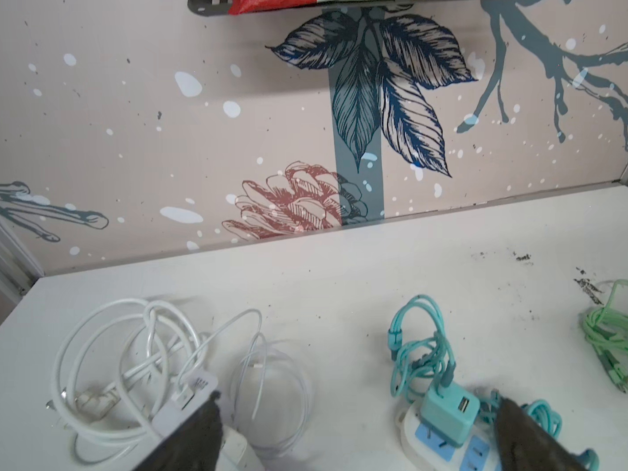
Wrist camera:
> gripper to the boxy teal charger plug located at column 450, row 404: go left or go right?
Right
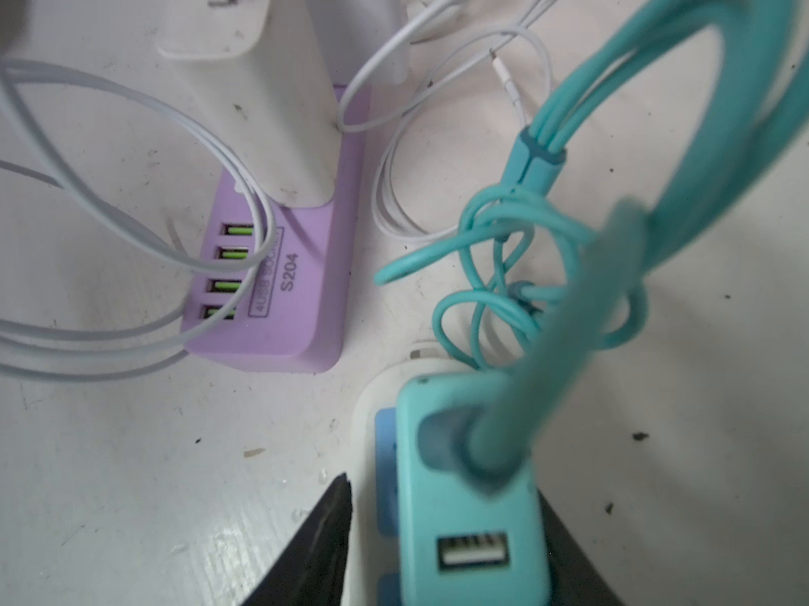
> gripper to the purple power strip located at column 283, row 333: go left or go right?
Left
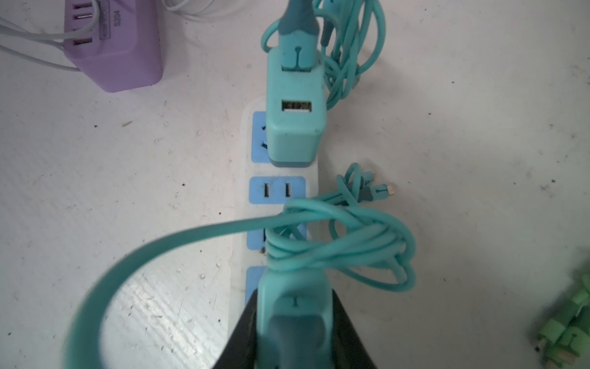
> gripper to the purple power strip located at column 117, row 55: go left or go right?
Left
